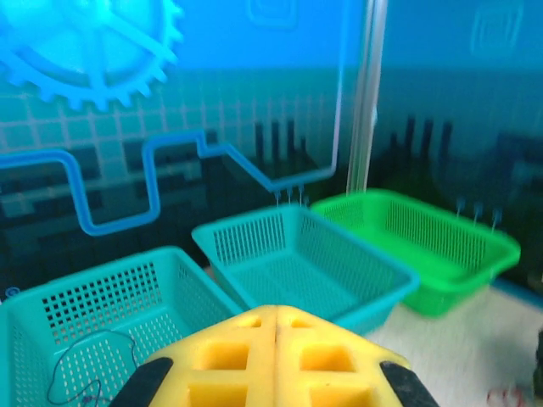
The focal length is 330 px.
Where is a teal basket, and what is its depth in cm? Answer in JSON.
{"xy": [282, 254], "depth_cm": 74.9}
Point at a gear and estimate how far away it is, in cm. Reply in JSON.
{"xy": [66, 50], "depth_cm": 45.4}
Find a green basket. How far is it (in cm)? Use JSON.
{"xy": [456, 254], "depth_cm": 70.8}
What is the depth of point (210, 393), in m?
0.059
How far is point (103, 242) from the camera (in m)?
0.564
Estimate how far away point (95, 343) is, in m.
0.510
